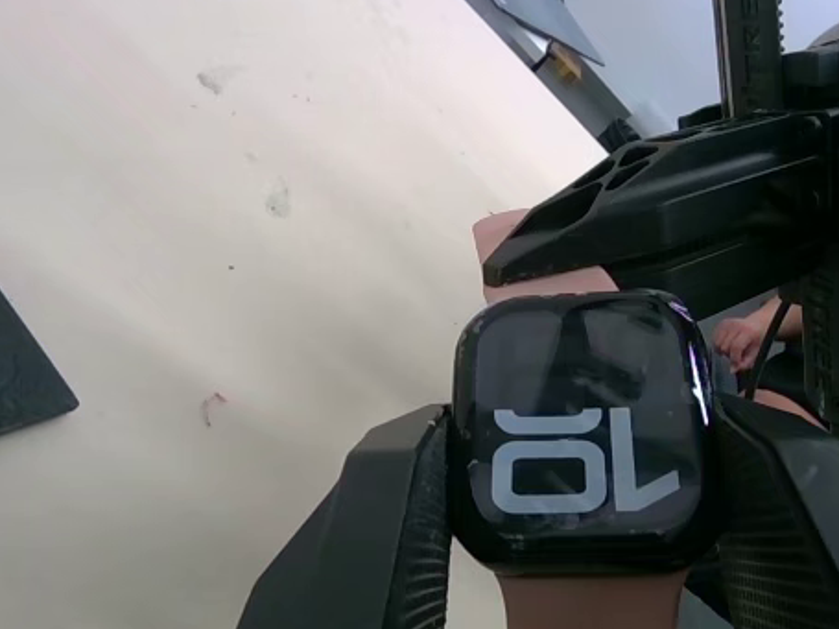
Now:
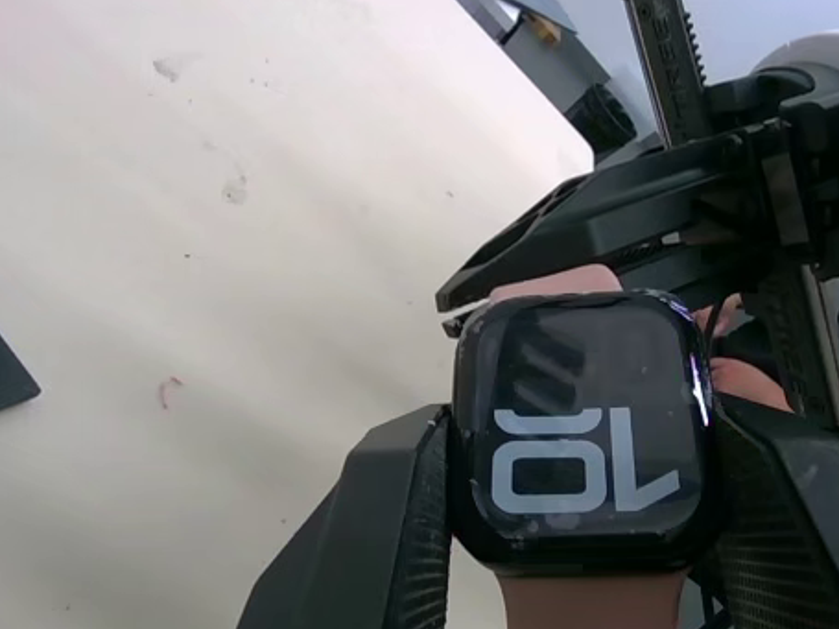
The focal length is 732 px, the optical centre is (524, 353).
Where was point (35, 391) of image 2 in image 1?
[73, 405]
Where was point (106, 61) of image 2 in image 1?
[150, 72]
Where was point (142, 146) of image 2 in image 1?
[186, 156]
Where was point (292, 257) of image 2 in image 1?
[336, 272]
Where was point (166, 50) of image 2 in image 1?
[210, 63]
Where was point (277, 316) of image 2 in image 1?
[322, 332]
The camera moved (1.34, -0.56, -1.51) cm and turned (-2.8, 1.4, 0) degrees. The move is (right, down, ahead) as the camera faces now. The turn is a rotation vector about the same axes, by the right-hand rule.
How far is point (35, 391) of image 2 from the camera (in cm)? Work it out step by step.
Match in image 1: (73, 405)
Lens distortion: small
Without the rotation = (73, 405) rotated by (2.8, -1.4, 0) degrees = (49, 370)
Parallax in y = 370 - 391 = -21 px
Pixels from centre = 370 - 353 = 17 px
Depth = (focal length * move down - pixels from centre * move ahead) / parallax = (732 * (-0.56) - 17 * (-1.51)) / (-21) = (-409.92 - (-25.67)) / (-21) = -384.25 / (-21) = 18.3 cm
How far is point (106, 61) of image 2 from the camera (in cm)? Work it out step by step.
Match in image 1: (150, 72)
Lens distortion: small
Without the rotation = (150, 72) rotated by (2.8, -1.4, 0) degrees = (119, 26)
Parallax in y = 26 - 61 = -35 px
Pixels from centre = 26 - 353 = -327 px
Depth = (focal length * move down - pixels from centre * move ahead) / parallax = (732 * (-0.56) - (-327) * (-1.51)) / (-35) = (-409.92 - 493.77) / (-35) = -903.69 / (-35) = 25.8 cm
